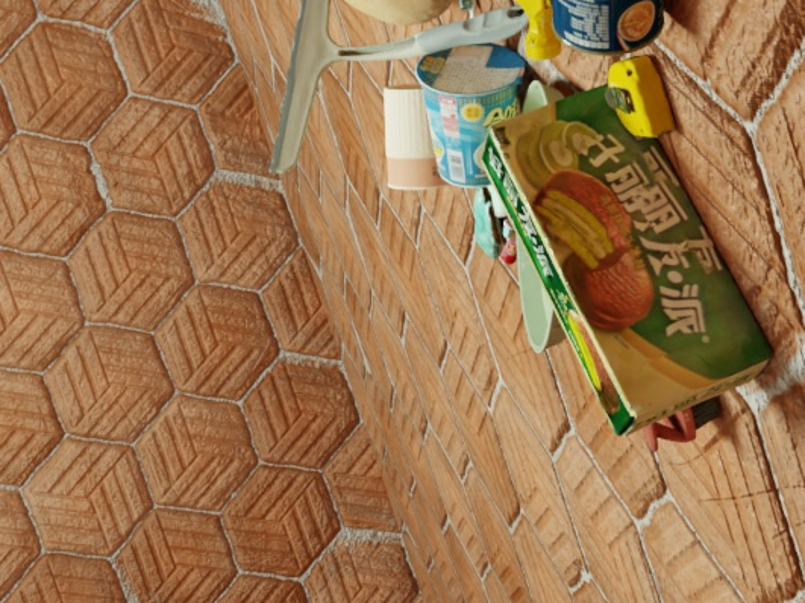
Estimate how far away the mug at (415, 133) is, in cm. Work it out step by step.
Edges: (406, 88), (415, 190)
True span ~ 11.1 cm
Apparent span = sqrt((415 - 406)**2 + (190 - 88)**2) = 102 px
Focal length ~ 1390 px
Distance = focal length * true span / apparent span = 1390 * 11.1 / 102 = 151.3 cm
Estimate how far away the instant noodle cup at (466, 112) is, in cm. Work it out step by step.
Edges: (471, 44), (471, 187)
True span ~ 13.0 cm
Apparent span = 187 - 44 = 143 px
Distance = focal length * true span / apparent span = 1390 * 13.0 / 143 = 126.4 cm
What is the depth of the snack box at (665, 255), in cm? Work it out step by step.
Edges: (549, 103), (699, 402)
True span ~ 24.2 cm
Apparent span = sqrt((699 - 549)**2 + (402 - 103)**2) = 335 px
Distance = focal length * true span / apparent span = 1390 * 24.2 / 335 = 100.4 cm
